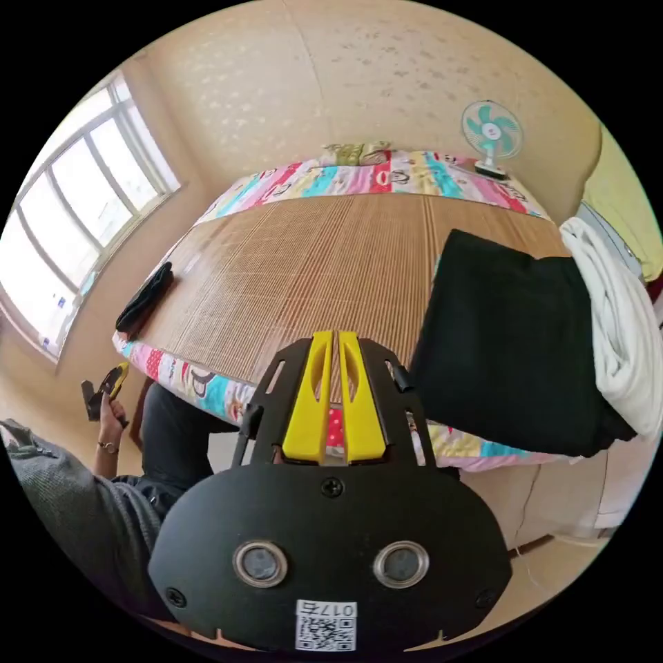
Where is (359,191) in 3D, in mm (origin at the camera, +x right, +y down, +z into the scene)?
(113, -629, 692)

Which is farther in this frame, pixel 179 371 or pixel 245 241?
pixel 245 241

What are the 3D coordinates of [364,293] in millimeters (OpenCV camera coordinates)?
(73, -102, 434)

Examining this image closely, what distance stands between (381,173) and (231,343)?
104.4 cm

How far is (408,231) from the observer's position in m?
0.507

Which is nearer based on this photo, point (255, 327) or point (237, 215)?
point (255, 327)

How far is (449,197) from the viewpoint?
560mm

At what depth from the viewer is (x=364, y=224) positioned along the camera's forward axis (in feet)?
1.840

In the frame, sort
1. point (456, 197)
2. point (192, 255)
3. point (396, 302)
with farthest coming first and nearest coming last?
point (192, 255) → point (456, 197) → point (396, 302)

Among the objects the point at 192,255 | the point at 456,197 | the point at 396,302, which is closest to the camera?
the point at 396,302

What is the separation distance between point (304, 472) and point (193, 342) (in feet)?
1.952

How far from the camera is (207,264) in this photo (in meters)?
0.683

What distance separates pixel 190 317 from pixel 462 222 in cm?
95.6

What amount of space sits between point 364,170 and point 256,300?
955 millimetres

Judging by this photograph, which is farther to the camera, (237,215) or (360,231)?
(237,215)

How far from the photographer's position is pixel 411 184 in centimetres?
65.4

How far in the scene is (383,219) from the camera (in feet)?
1.821

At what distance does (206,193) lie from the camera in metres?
1.299

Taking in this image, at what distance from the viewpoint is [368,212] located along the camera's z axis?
1.941ft

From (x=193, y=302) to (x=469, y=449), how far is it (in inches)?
33.73

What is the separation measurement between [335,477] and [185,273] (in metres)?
1.000

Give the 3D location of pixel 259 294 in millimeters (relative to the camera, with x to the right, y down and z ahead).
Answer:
(-206, -122, 511)

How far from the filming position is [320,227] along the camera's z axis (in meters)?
0.603
